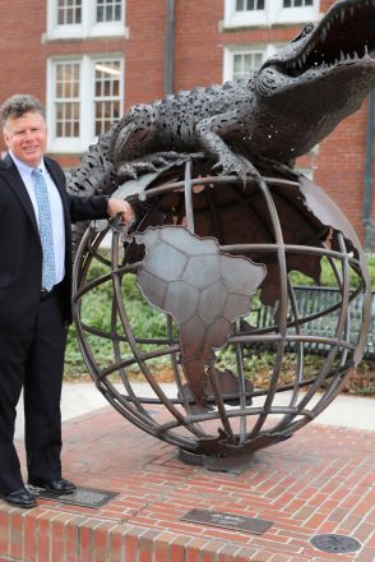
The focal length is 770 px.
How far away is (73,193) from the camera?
16.0 ft

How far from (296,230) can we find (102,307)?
18.4 ft

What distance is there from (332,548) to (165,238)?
153 centimetres

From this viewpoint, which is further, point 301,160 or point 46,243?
point 301,160

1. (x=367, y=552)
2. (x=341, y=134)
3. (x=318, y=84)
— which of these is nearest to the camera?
(x=367, y=552)

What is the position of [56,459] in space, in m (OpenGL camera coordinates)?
(-0.65, -0.89, -3.86)

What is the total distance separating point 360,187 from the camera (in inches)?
580

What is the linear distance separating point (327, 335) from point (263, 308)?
0.85 meters

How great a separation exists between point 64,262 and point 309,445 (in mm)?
2086

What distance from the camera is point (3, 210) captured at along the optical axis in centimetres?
346

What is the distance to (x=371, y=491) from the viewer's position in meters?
3.95

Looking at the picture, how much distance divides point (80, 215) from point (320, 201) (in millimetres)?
1245

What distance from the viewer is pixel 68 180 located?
498 cm

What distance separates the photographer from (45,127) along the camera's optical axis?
3.58 meters

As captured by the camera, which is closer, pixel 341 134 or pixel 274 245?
pixel 274 245

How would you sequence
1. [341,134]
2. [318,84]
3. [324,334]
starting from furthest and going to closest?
[341,134]
[324,334]
[318,84]

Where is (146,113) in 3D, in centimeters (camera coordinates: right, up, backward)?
(-24, 96, -443)

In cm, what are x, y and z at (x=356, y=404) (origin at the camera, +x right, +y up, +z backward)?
(161, -117, -741)

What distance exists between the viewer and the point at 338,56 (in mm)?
3781

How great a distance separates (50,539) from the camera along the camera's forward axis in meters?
3.45

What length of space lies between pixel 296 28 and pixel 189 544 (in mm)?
13645

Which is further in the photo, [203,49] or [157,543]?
[203,49]

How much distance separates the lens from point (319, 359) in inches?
331
